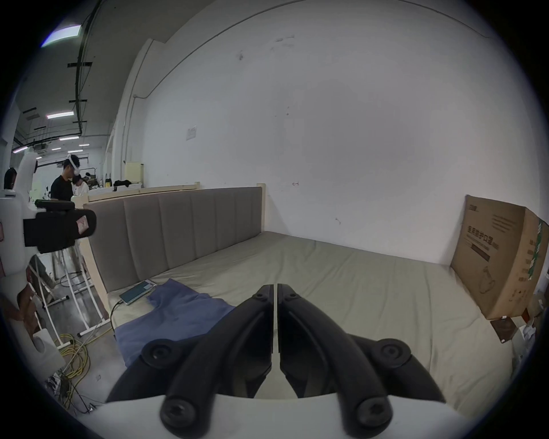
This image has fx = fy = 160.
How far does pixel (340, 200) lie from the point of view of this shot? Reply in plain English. The depth of pixel (340, 200) is 1.024 m.
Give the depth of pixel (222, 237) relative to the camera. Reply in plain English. Pixel (222, 237) has a depth from the camera of 0.933 m.
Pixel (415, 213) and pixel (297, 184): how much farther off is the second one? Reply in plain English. In this image, pixel (297, 184) is behind pixel (415, 213) by roughly 0.380 m.
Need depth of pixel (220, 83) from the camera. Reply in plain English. Along the camera's viewing axis, pixel (220, 83) is 1.323 m out.
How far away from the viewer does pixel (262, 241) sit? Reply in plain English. Pixel (262, 241) sits 1.096 m from the camera.
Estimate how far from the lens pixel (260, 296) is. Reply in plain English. The depth of pixel (260, 296) is 0.091 m.
